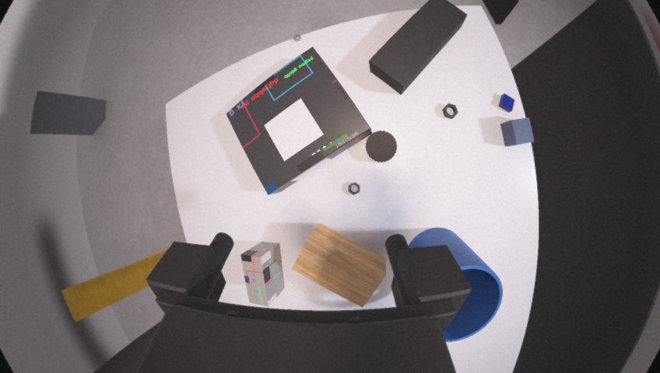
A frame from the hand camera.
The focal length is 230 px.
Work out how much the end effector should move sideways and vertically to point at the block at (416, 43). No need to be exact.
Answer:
11 centimetres to the right, 12 centimetres up
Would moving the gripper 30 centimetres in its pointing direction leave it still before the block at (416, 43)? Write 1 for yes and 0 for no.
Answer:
0
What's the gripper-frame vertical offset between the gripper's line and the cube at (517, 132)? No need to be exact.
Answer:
4 centimetres up
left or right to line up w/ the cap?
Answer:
right
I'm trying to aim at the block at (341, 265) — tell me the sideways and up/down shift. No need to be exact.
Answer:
2 centimetres to the right, 11 centimetres down
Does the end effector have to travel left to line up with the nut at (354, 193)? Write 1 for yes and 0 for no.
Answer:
0
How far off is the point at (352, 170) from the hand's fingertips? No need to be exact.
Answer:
17 centimetres
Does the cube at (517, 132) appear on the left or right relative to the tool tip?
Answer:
right
